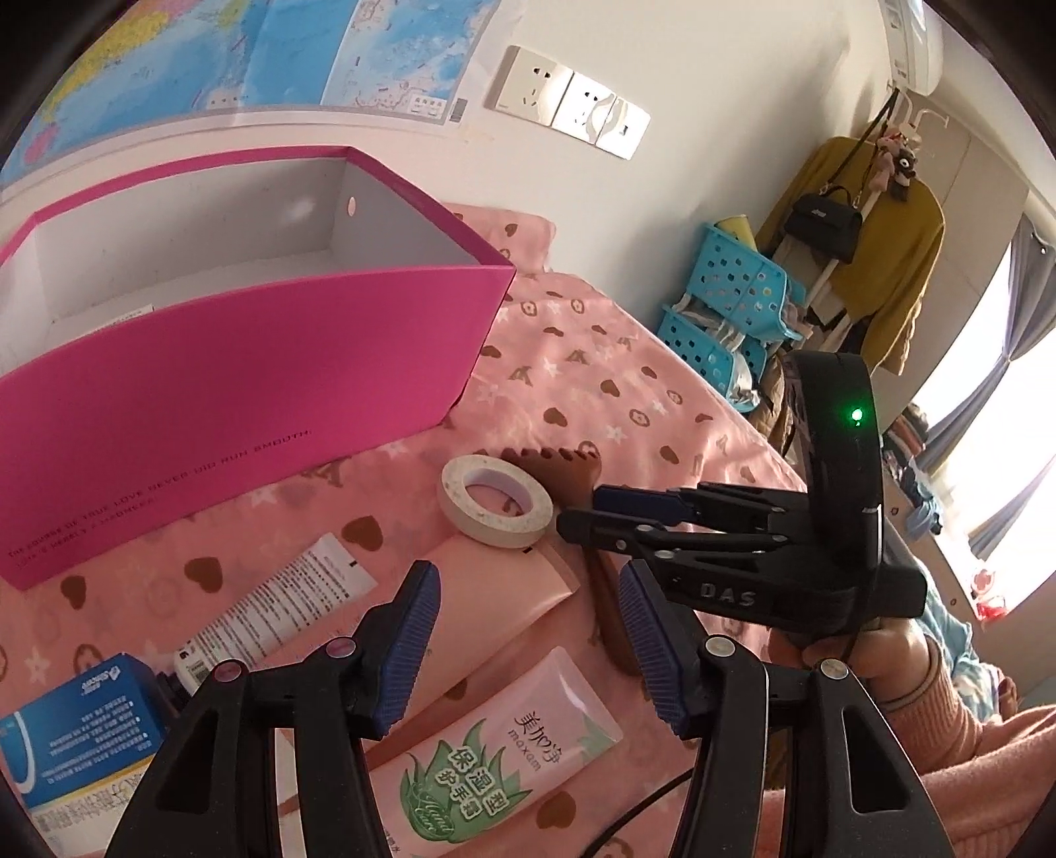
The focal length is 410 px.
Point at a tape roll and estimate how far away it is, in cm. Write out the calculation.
Location: (503, 531)
Opposite edges: (441, 476), (547, 528)
Size in pixels = √((547 − 441)² + (528 − 476)²) = 118 px
Physical size ≈ 5.7 cm
Depth = focal length × physical size ÷ size in pixels = 410 × 5.7 ÷ 118 = 19.8 cm
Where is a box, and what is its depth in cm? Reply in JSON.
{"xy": [305, 308], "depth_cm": 11.4}
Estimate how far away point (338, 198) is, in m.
0.270
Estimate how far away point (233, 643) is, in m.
0.104
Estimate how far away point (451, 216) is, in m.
0.189
